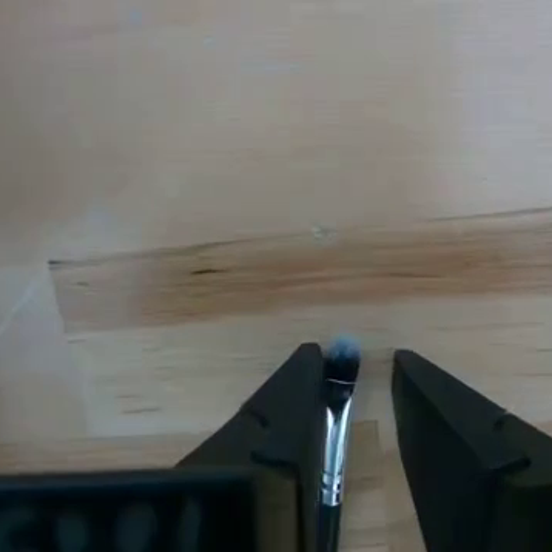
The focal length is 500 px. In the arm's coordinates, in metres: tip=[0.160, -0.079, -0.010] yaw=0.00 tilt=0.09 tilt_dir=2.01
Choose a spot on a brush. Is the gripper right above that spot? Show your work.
Brush: at (343, 355)
Where the gripper would land: (365, 368)
Gap right in the picture ~ -0.005 m
Gap up in the picture ~ 0.003 m
Picture right, in the arm's axes = (cos(yaw), sin(yaw)) = (cos(0.00), sin(0.00)) = (1.000, 0.000)
Picture up, in the arm's axes = (-sin(yaw), cos(yaw)) = (0.000, 1.000)
Move = gap right * picture right + gap up * picture up = -0.005 * (1.000, 0.000) + 0.003 * (0.000, 1.000) = (-0.005, 0.003) m
Target = tip + move = (0.160, -0.079) + (-0.005, 0.003) = (0.155, -0.076) m
Distance to move = sqrt((-0.005)**2 + 0.003**2) = 0.006 m
Lined up (within 0.02 m)? 0.006 < 0.02, so yes
